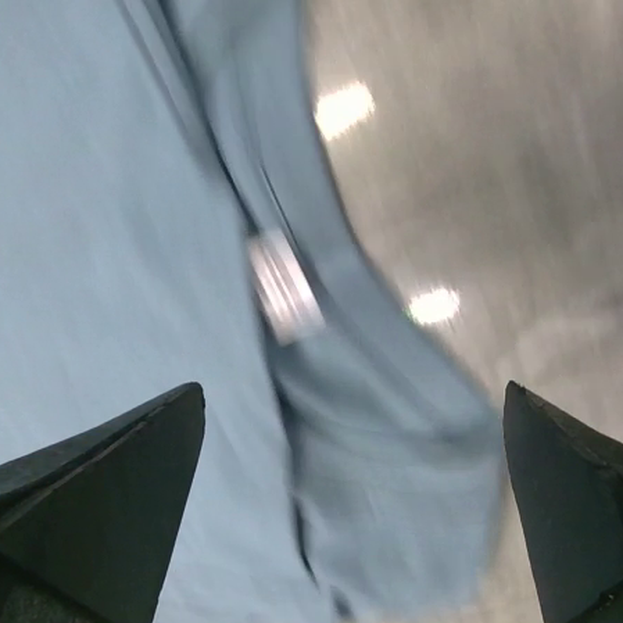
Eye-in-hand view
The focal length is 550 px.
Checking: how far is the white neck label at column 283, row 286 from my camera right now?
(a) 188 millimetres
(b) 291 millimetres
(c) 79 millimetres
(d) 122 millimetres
(a) 188 millimetres
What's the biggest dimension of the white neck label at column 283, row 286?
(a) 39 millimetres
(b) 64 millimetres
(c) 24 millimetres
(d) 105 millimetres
(a) 39 millimetres
